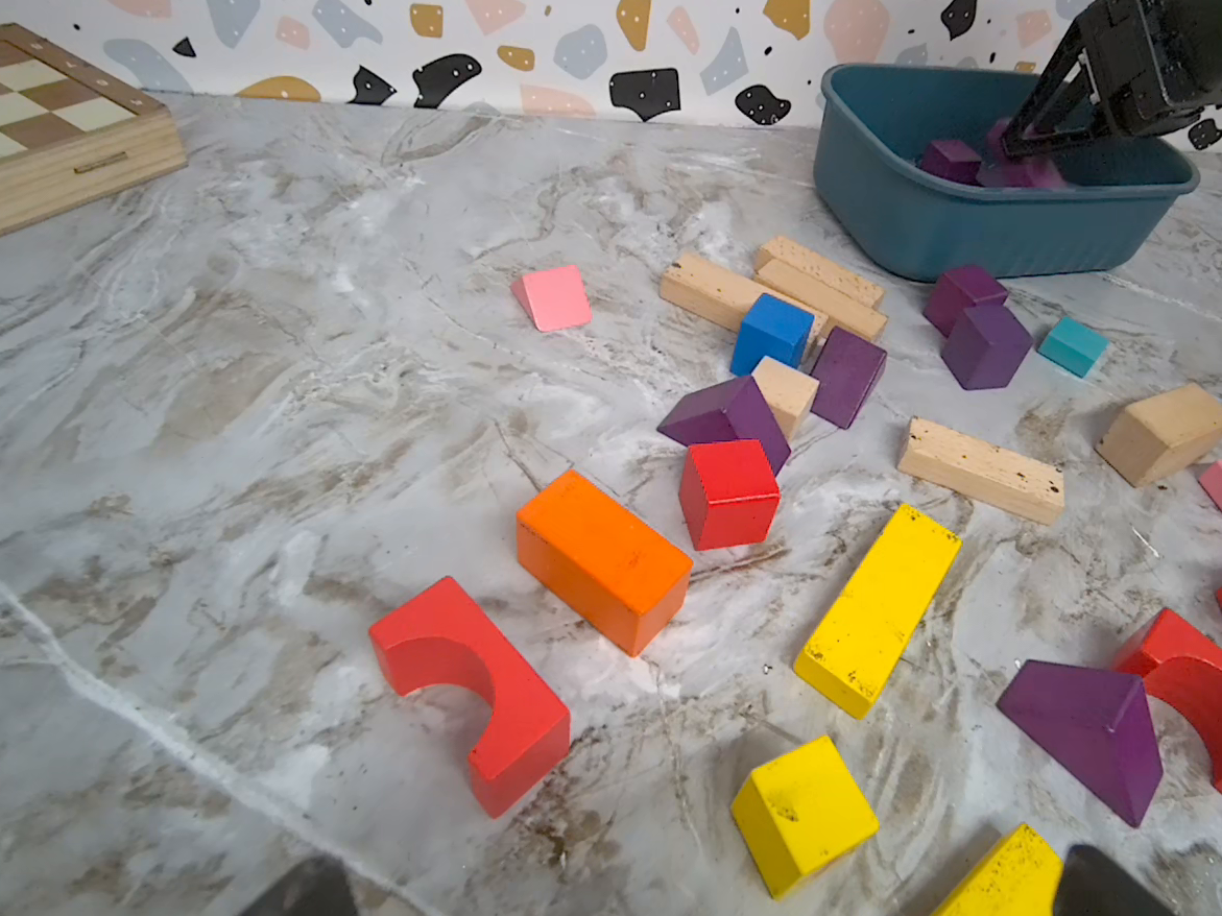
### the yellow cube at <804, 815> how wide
Just about 1.4 inches.

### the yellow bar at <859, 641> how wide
Just about 1.1 inches.

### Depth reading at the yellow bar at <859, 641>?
Estimated at 9.7 inches.

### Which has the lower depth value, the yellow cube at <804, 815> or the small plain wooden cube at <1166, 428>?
Should be the yellow cube.

